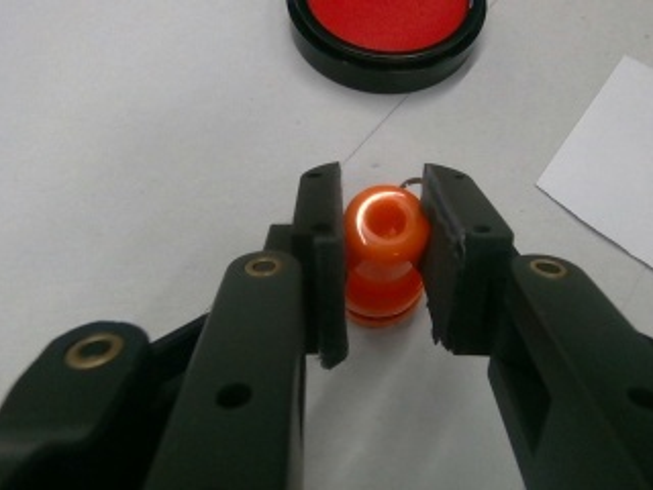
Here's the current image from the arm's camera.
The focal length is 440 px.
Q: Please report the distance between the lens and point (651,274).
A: roughly 12.5 cm
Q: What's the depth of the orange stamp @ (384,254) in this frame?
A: roughly 9.9 cm
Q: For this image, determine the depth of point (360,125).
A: roughly 14.4 cm
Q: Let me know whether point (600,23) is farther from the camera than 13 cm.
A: yes
